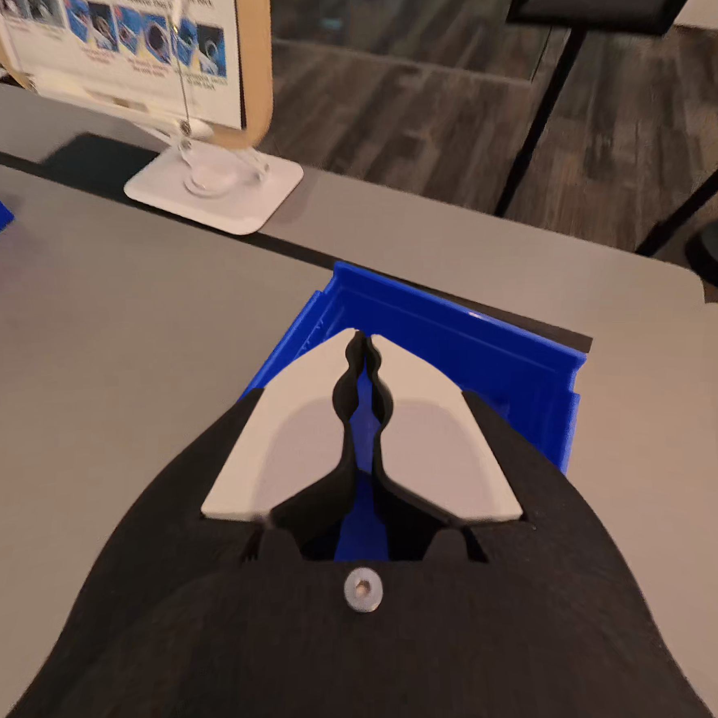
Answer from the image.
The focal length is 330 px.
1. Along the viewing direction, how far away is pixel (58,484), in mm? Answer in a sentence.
The picture puts pixel (58,484) at a depth of 300 millimeters.
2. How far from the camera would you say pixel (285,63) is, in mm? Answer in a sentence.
By my estimate, pixel (285,63) is 2224 millimeters from the camera.
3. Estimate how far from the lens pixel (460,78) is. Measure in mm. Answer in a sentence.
Pixel (460,78) has a depth from the camera of 2102 millimeters.
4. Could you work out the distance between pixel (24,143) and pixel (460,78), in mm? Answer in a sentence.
In the real scene, pixel (24,143) and pixel (460,78) are separated by 2435 millimeters, point to point.
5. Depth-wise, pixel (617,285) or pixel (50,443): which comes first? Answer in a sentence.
In the comparison between pixel (617,285) and pixel (50,443), the closer to the camera is pixel (50,443).
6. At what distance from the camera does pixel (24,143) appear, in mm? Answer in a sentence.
The camera is separated from pixel (24,143) by 546 millimeters.
